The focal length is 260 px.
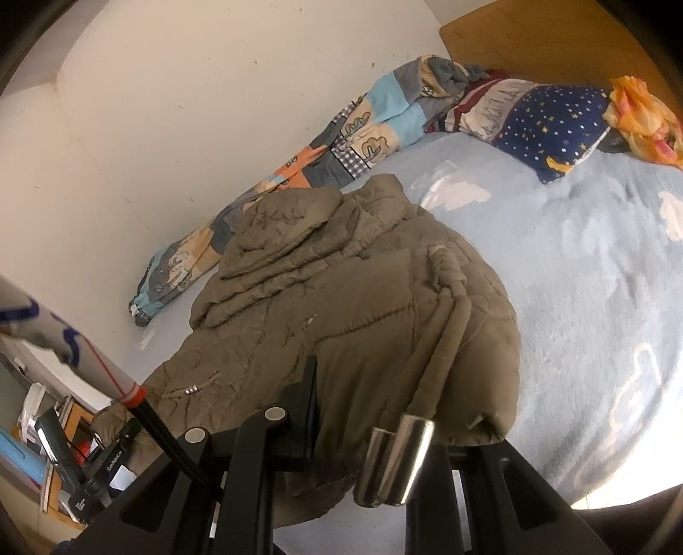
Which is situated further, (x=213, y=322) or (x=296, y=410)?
(x=213, y=322)

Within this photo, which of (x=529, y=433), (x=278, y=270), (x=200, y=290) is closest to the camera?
(x=529, y=433)

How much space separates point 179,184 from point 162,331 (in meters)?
0.855

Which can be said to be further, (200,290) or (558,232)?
(200,290)

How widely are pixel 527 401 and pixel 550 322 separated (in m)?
0.073

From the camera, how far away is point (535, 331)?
176mm

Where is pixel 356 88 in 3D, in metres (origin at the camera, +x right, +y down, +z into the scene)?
(0.088, -0.936, 0.921)

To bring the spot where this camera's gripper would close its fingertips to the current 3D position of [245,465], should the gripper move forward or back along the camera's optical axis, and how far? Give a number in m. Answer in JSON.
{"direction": "back", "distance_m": 0.076}

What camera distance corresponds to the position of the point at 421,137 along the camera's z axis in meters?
0.721

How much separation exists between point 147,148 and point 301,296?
1406 mm

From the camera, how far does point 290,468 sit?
64mm

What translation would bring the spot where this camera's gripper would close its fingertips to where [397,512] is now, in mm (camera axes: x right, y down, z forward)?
(46, 133, 17)

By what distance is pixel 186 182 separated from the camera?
45.22 inches

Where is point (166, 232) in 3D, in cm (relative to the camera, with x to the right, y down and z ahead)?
(-102.8, -37.4, 131.0)

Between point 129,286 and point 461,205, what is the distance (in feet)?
4.670

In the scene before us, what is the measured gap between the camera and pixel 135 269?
1.092 meters

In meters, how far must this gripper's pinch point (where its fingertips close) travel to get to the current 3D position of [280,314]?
0.236

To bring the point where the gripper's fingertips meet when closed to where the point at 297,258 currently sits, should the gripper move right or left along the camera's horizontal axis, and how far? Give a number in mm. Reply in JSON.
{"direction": "left", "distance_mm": 60}

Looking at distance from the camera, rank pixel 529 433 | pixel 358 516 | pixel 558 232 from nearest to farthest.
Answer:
pixel 529 433 → pixel 358 516 → pixel 558 232

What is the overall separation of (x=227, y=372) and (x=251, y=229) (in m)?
0.298

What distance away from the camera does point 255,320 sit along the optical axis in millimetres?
379

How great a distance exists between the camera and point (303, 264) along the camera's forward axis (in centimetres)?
39.4

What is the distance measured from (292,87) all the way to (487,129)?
2.896ft

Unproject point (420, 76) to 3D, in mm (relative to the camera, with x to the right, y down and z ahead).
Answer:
(241, -630, 534)

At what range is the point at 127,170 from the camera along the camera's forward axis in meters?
1.025

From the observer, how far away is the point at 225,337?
1.289ft
